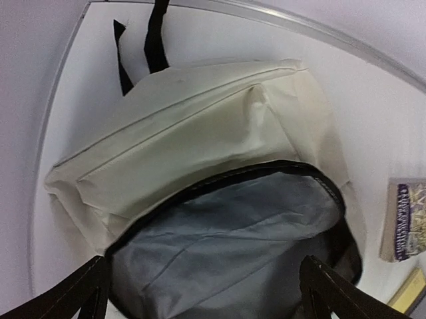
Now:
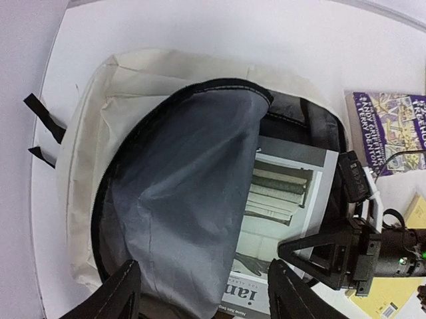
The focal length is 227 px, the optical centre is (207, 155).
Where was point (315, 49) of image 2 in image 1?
[375, 132]
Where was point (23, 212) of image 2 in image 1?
[24, 263]
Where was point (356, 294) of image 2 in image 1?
out of view
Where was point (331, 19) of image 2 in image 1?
[391, 98]
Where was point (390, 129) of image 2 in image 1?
[415, 217]
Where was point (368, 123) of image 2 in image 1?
[402, 214]
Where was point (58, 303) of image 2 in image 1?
out of view
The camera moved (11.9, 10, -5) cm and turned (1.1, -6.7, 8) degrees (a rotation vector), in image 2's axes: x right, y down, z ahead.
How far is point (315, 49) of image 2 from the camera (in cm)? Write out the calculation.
In image 1: (375, 132)
Lens distortion: too large to triangulate
Estimated depth ≈ 30.9 cm
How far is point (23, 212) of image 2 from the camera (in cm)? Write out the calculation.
In image 1: (24, 263)
Lens distortion: too large to triangulate
Estimated depth ≈ 32.0 cm
